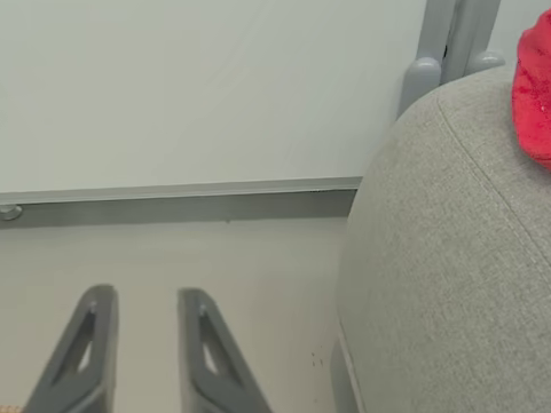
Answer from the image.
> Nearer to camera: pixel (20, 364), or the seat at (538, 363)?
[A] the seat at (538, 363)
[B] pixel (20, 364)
[A] the seat at (538, 363)
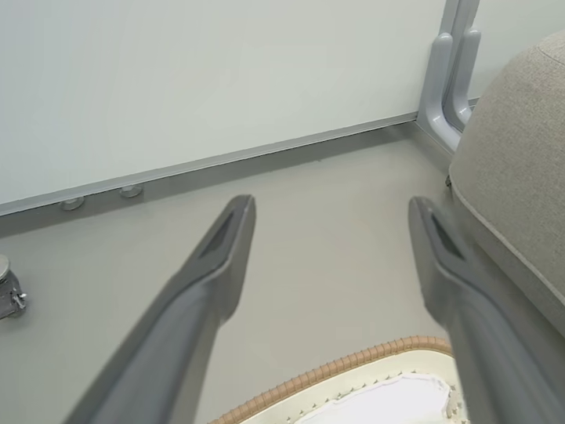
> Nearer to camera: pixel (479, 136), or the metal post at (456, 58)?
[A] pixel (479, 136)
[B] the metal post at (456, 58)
[A] pixel (479, 136)
